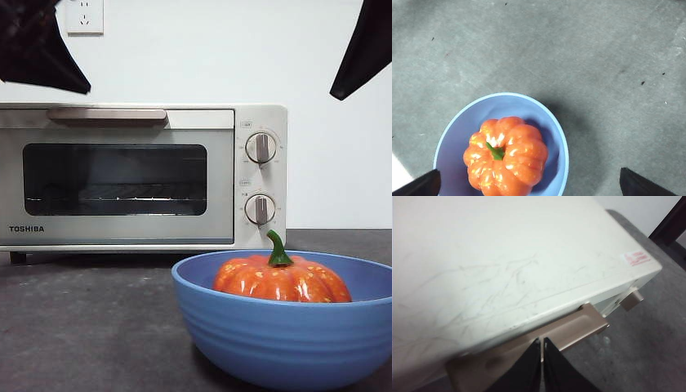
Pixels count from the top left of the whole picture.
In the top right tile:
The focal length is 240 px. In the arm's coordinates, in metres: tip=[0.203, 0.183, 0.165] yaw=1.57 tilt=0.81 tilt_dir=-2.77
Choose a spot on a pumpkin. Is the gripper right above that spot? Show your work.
Pumpkin: pixel (506, 158)
Going straight down, the gripper lands at: (578, 195)
Error right in the picture ≈ -0.052 m
Error up in the picture ≈ 0.028 m
Picture right, in the arm's axes = (cos(yaw), sin(yaw)) = (cos(1.57), sin(1.57)) = (0.001, 1.000)
Picture up, in the arm's axes = (-sin(yaw), cos(yaw)) = (-1.000, 0.001)
Move = error right * picture right + error up * picture up = -0.052 * (0.001, 1.000) + 0.028 * (-1.000, 0.001) = (-0.028, -0.052) m
New position = tip + move = (0.203, 0.183) + (-0.028, -0.052) = (0.175, 0.131) m
Length of the move = sqrt((-0.028)^2 + (-0.052)^2) = 0.059 m
Lined up (within 0.02 m)? 0.059 >= 0.02, so no
